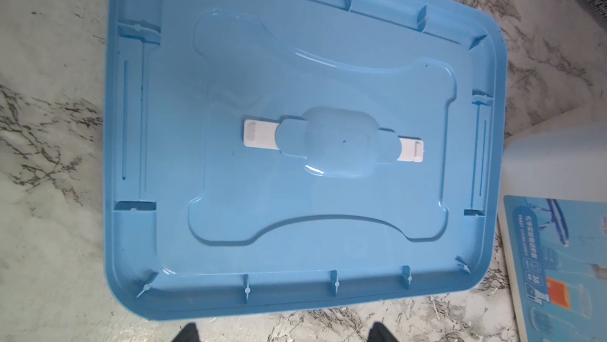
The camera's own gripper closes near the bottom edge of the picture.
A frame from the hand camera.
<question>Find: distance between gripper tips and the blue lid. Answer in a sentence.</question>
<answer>The gap is 15.2 centimeters.</answer>
